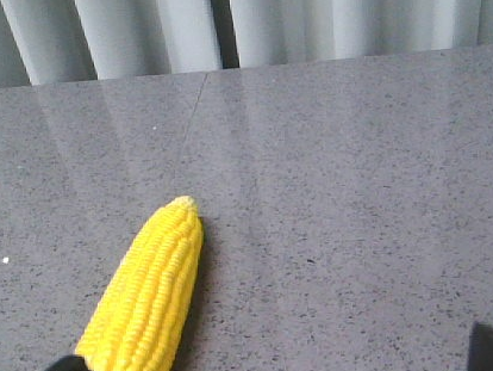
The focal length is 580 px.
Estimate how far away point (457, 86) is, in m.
0.597
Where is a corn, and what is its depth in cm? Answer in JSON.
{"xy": [129, 341], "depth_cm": 30.4}
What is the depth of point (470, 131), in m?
0.522
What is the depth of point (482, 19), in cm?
67.3
